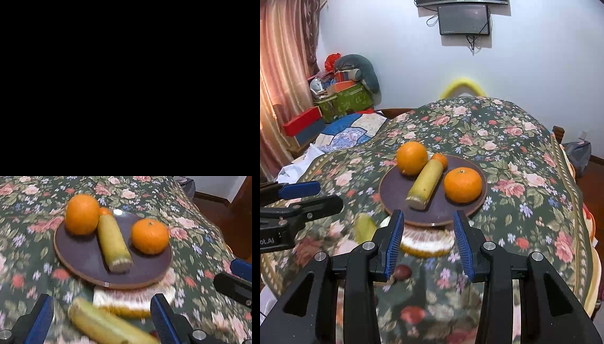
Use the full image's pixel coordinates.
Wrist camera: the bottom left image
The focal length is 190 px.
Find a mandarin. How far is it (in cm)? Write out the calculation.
Location: (150, 235)
Edge pixels: (130, 234), (169, 239)
Size in pixels = sqrt((169 - 130)**2 + (239 - 234)**2) = 39 px
True size ~ 6.3 cm
Distance from the camera = focal length * true size / size in pixels = 190 * 6.3 / 39 = 30.7 cm
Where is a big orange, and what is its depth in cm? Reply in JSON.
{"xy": [82, 214], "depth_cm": 28.0}
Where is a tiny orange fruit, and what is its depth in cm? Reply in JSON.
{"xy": [105, 210], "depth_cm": 33.1}
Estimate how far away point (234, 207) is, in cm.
186.1
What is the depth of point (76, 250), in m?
0.284
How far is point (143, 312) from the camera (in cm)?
21.9
